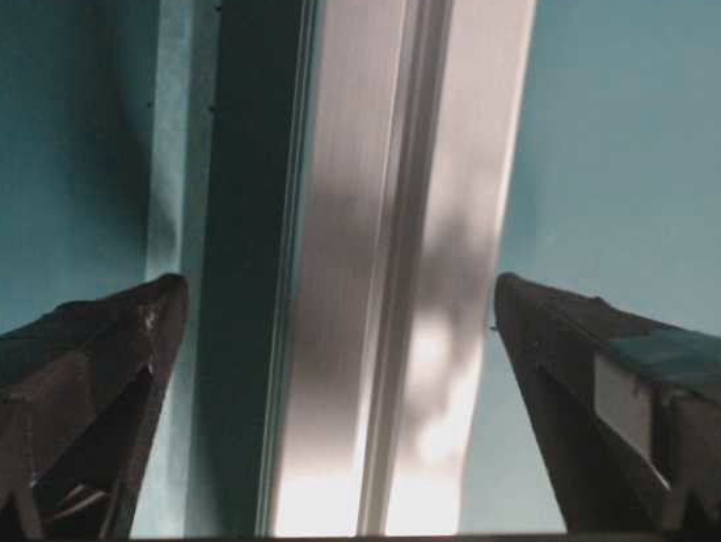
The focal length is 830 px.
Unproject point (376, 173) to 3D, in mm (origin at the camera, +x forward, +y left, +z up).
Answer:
(122, -2, 14)

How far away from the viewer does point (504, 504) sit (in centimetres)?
20.2

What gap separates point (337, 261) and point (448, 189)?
19 mm

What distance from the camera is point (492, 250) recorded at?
0.141m

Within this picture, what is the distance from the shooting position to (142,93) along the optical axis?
0.550 feet

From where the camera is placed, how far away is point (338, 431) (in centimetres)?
12.9

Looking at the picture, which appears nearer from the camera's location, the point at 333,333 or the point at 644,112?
the point at 333,333

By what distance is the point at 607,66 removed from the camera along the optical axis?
17.8cm

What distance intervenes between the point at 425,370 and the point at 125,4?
9.5 centimetres

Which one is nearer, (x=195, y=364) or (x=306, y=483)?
(x=306, y=483)

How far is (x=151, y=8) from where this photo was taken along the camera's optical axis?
164 mm

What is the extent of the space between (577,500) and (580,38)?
0.321 ft

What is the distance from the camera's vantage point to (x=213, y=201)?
17.3 centimetres

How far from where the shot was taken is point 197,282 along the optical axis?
0.582 ft

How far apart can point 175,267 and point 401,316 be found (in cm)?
6.8

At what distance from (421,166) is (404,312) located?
0.074 feet

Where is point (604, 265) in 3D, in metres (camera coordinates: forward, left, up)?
(0.189, -0.055, 0.001)

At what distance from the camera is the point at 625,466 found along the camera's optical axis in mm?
122

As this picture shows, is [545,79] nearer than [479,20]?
No

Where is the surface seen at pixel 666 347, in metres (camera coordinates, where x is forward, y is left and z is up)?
(0.104, -0.038, -0.009)

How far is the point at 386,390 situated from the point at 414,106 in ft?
0.144
